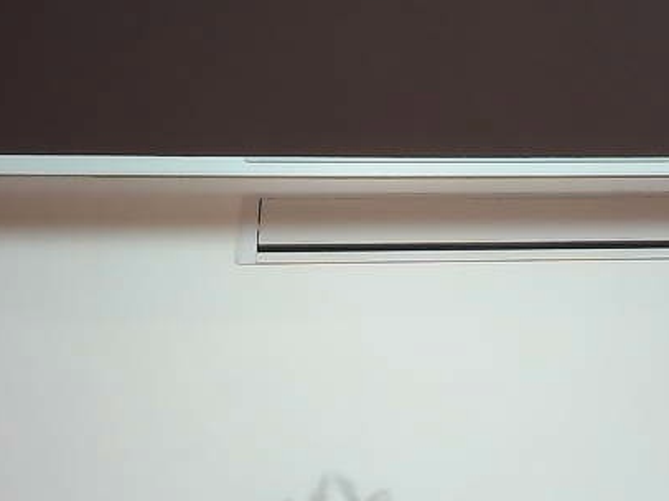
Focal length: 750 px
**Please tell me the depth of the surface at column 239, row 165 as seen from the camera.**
That's 24.6 in.

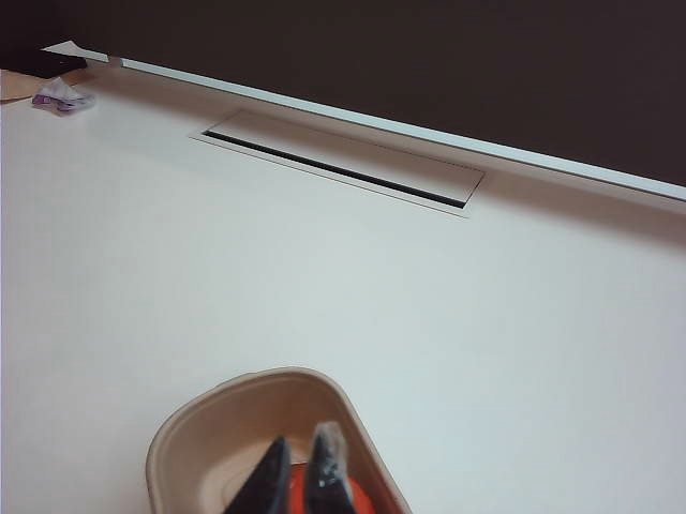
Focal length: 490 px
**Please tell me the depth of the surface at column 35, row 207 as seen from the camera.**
That's 20.7 in.

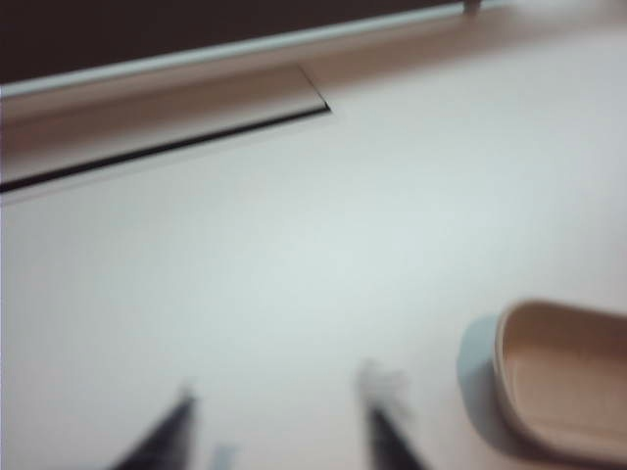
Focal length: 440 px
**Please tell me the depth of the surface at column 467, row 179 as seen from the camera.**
That's 18.9 in.

